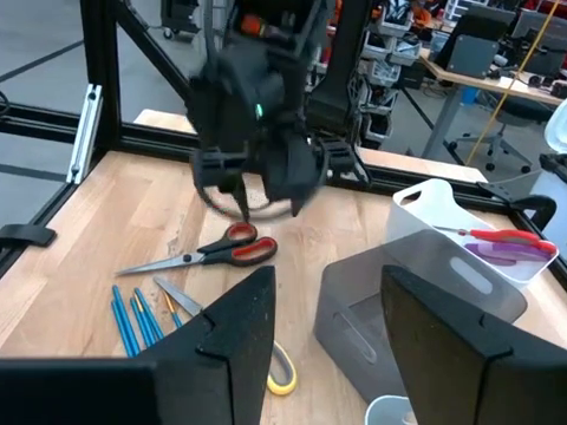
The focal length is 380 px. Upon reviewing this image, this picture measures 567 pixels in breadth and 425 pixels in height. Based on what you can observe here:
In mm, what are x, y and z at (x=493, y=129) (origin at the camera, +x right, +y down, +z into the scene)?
(1939, -770, 3489)

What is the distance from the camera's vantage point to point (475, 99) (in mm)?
3910

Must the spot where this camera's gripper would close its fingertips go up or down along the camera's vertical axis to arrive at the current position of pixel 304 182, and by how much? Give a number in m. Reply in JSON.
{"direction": "up", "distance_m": 0.048}

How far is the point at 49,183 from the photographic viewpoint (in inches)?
75.03

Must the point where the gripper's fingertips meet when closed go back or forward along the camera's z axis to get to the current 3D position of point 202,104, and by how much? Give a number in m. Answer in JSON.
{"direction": "forward", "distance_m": 0.189}

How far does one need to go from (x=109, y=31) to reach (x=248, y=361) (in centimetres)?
58.6

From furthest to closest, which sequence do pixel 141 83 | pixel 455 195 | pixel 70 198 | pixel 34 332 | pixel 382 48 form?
pixel 141 83 → pixel 382 48 → pixel 455 195 → pixel 70 198 → pixel 34 332

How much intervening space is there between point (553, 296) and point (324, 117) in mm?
423

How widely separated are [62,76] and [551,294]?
3212 mm

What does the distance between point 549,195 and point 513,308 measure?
1.71 m

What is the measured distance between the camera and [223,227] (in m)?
0.53

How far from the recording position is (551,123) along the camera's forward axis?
1.86 m

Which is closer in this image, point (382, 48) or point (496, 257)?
point (496, 257)

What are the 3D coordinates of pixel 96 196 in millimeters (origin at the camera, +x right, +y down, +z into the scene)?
(-261, -22, 534)

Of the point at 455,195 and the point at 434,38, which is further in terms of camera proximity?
the point at 434,38

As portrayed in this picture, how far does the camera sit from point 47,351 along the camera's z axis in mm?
343

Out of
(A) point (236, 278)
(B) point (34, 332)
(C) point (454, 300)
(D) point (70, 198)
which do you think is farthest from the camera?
(D) point (70, 198)

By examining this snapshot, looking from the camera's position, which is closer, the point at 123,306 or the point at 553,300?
the point at 123,306

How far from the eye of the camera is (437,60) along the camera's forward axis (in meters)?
2.11

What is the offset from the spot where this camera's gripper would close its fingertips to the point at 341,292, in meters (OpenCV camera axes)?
(0.053, 0.069, 0.314)

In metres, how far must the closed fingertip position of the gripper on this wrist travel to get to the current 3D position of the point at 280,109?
0.25

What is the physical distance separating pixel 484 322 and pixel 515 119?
3550mm

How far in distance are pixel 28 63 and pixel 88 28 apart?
2.99 metres

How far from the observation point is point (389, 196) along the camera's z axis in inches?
26.95

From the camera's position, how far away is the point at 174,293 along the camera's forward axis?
16.44 inches

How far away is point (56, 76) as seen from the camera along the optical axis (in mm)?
2795

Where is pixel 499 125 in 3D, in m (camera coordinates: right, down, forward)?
(1.989, -0.801, 3.478)
